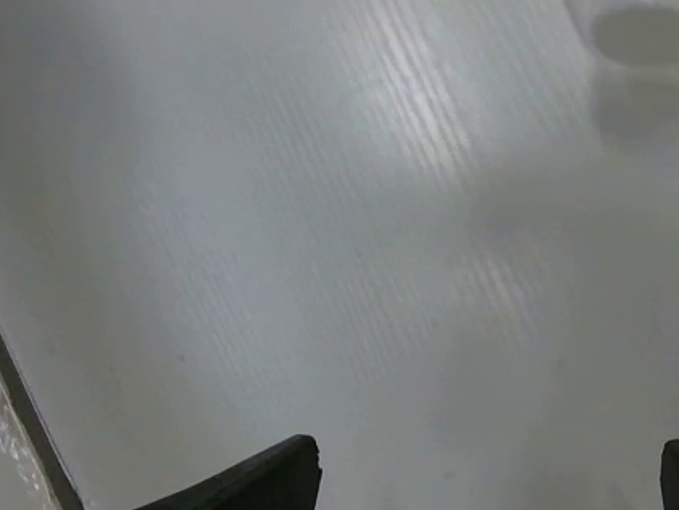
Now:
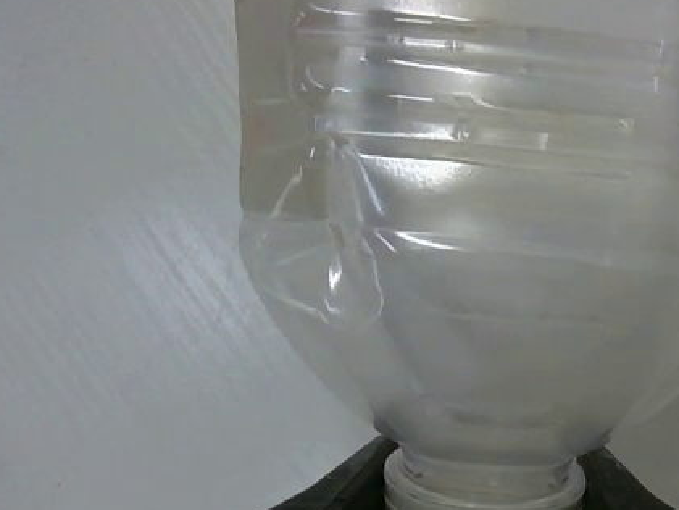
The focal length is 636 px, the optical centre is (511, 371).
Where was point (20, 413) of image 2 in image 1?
[292, 20]
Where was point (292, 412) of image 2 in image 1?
[478, 29]
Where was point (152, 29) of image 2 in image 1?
out of view
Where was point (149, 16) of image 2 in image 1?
out of view
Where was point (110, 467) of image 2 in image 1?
[345, 60]
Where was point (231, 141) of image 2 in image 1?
out of view
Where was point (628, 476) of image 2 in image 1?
on the gripper
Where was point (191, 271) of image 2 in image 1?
out of view
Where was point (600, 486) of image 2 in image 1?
on the gripper
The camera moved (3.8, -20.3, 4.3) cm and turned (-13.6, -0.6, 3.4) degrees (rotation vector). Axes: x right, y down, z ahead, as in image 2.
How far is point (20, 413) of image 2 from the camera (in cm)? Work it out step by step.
Same point in image 1: (292, 20)
Lens distortion: too large to triangulate
Depth by eye ~ 17.1 cm
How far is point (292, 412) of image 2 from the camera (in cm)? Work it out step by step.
Same point in image 1: (478, 29)
Lens distortion: small
Without the rotation = (478, 29) rotated by (13.6, 0.6, -3.4) degrees = (450, -195)
Disparity in y = -195 - 412 = -607 px
Pixels from centre = -195 - 371 = -566 px
Depth = (focal length * move down - pixels from centre * move ahead) / disparity = (636 * (-20.3) - (-566) * 4.3) / (-607) = (-12910.8 - (-2433.8)) / (-607) = -10477 / (-607) = 17.3 cm
